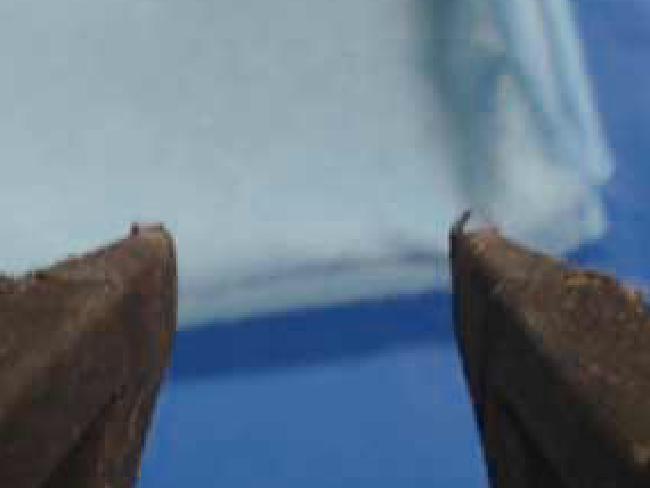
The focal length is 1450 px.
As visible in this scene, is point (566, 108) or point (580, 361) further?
point (566, 108)

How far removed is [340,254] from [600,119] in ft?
0.204

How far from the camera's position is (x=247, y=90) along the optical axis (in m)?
0.307

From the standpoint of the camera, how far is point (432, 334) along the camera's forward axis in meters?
0.297

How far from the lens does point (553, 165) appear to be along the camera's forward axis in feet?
0.924

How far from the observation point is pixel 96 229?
0.303 metres

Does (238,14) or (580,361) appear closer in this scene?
(580,361)

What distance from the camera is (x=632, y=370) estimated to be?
0.100 metres

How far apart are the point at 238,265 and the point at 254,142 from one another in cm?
2.7

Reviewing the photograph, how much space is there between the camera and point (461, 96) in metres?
0.293

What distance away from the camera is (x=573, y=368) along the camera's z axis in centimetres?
10.1

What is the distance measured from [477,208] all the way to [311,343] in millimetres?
45

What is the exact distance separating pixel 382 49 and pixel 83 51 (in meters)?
0.066

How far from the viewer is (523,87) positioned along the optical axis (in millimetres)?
286

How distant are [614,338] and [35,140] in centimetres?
22.2

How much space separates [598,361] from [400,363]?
19.4cm

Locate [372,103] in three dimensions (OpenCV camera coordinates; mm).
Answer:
(10, -29, 302)

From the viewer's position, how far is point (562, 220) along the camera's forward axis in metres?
0.282

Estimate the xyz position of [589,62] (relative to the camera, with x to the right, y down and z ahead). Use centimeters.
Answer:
(5.6, -3.8, 30.7)

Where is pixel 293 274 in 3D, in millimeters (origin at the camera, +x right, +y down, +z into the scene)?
(-6, 6, 295)
